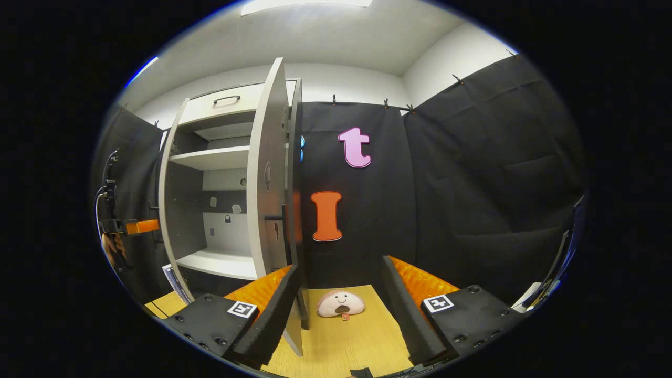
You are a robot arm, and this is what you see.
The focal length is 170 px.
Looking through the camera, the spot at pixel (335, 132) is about 40.4 in away.
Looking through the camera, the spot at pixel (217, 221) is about 27.3 in away.
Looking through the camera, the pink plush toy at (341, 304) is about 24.8 in away.
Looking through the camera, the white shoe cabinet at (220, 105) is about 17.1 in away.
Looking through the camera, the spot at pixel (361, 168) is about 40.1 in away.
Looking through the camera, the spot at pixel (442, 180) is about 32.4 in away.
